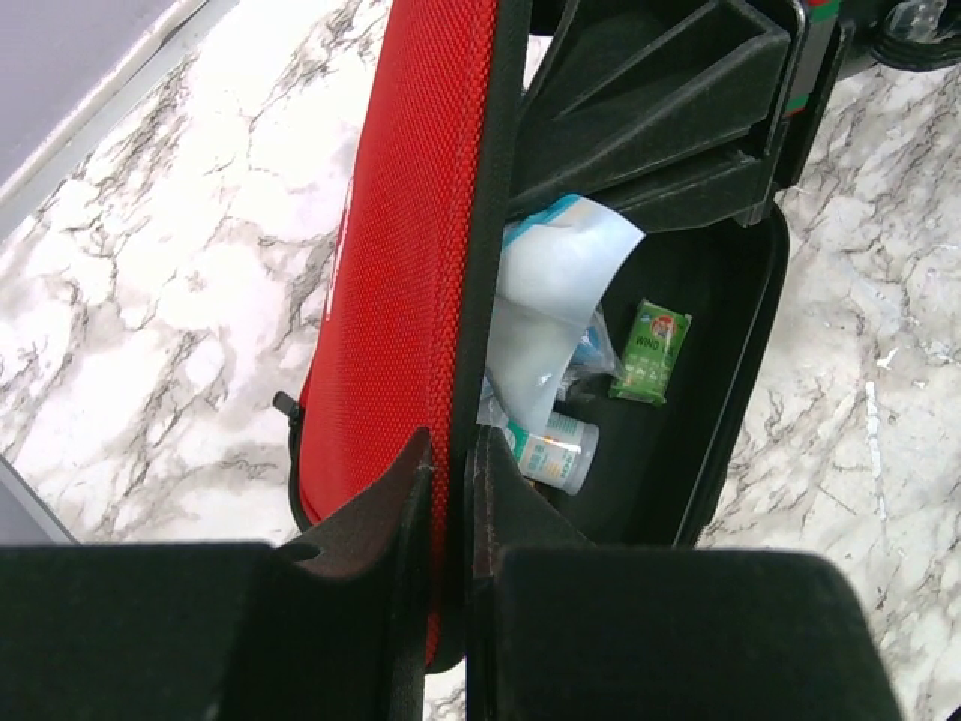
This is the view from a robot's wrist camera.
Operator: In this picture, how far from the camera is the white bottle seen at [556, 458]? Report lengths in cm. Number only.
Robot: 34.8
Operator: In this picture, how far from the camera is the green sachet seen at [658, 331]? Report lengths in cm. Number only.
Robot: 37.1
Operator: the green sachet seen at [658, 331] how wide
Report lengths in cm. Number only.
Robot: 3.1
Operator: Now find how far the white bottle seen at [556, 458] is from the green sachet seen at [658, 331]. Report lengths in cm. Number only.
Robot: 10.5
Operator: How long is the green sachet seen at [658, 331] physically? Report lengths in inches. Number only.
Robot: 2.4
